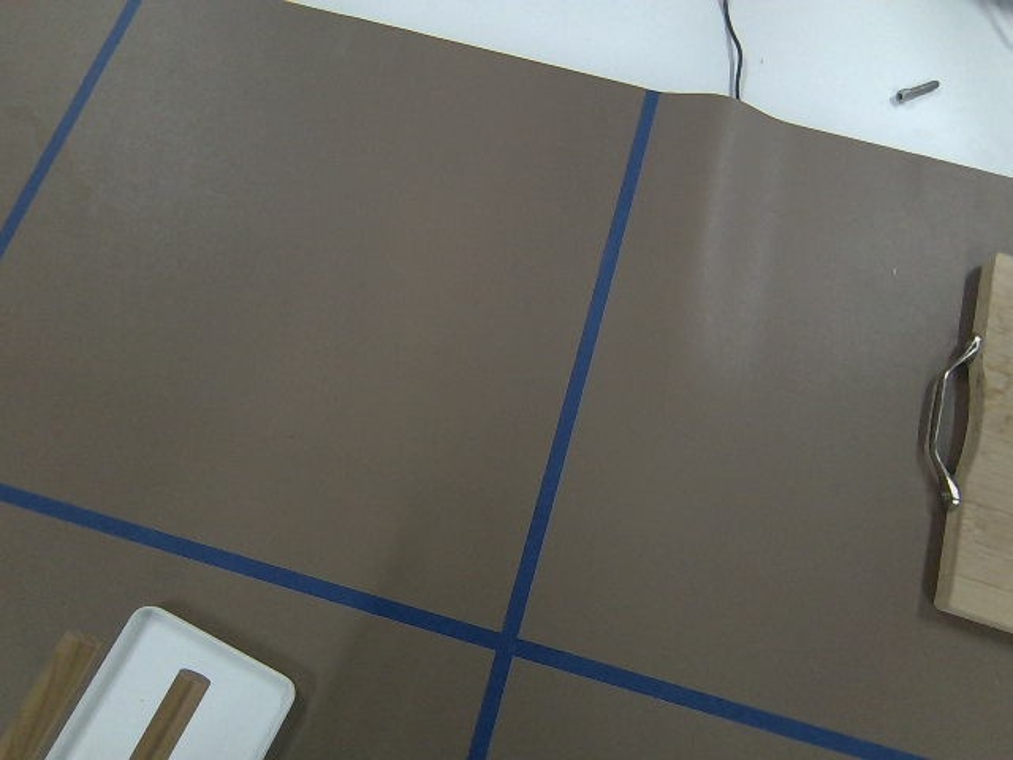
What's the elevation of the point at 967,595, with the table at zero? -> 1.5 cm
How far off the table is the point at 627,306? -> 0.0 cm
